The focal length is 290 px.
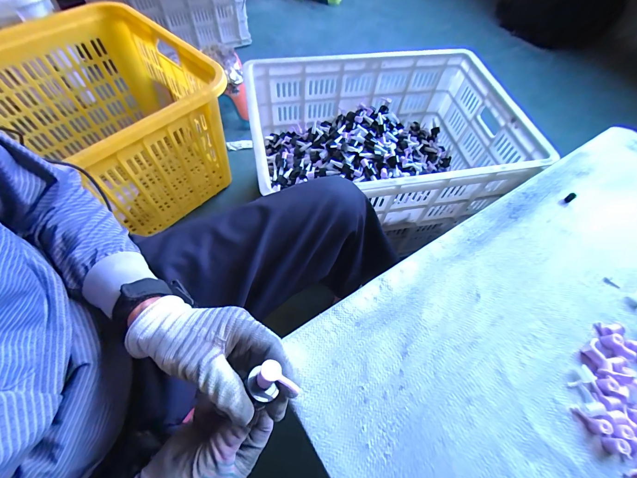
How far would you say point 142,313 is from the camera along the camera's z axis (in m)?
0.261

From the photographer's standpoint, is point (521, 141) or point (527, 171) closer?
point (527, 171)

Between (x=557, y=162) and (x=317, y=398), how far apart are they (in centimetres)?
68.6

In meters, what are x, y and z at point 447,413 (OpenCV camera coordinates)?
(0.165, 0.224, 0.366)

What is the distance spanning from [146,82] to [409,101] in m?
0.937

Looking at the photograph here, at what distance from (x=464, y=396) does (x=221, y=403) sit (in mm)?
317

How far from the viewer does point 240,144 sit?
1.162 meters

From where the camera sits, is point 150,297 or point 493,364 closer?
point 150,297

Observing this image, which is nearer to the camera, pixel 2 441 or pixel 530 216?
pixel 2 441

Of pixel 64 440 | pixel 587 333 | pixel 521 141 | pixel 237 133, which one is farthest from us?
pixel 237 133

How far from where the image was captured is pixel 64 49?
0.874m

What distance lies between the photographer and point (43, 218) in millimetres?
299

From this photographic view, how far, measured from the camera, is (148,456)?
29.0cm

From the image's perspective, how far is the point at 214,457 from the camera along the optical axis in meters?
0.255

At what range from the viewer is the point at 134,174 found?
2.308 feet

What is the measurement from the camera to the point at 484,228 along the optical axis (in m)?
0.517

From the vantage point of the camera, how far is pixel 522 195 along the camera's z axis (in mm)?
562

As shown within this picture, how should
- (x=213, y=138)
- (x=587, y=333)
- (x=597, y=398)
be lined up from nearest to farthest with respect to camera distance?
(x=597, y=398) → (x=587, y=333) → (x=213, y=138)

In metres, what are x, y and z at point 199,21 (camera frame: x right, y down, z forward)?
(-0.556, -1.016, 1.338)

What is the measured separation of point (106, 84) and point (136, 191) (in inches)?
22.58

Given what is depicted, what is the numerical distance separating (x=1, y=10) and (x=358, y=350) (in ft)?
4.671

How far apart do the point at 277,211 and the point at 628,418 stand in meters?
0.532

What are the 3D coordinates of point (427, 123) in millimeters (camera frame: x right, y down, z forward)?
(392, -414, 1028)
